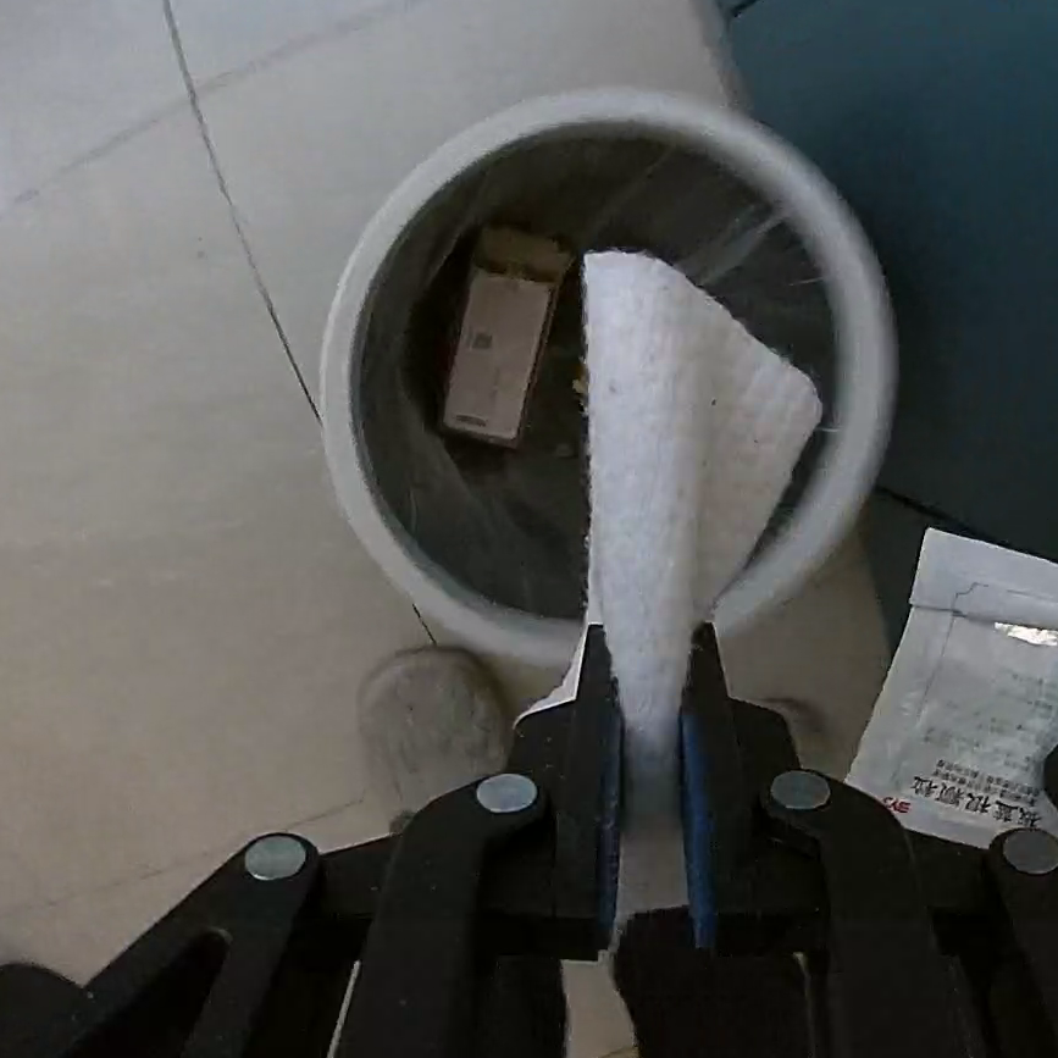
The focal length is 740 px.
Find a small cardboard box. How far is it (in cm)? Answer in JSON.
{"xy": [502, 343], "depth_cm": 43.6}
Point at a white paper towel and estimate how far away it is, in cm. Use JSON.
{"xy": [672, 453], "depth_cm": 12.0}
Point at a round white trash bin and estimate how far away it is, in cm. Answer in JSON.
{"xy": [382, 304], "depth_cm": 26.4}
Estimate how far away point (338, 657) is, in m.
0.537
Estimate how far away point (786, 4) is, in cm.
35.2
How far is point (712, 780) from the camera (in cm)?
7.8
